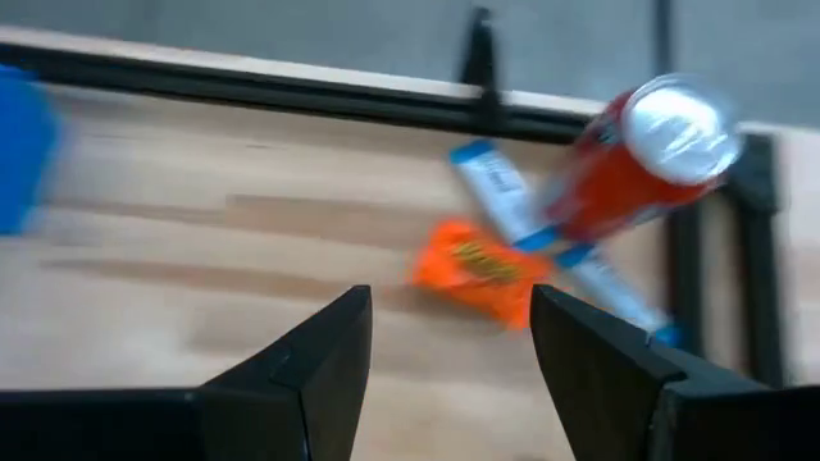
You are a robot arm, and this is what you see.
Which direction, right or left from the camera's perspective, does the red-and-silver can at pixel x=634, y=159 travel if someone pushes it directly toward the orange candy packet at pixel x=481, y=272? Left
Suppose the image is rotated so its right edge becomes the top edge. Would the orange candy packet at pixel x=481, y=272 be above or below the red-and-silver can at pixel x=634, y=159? Below
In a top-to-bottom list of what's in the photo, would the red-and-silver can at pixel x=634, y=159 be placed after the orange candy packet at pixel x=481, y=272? No
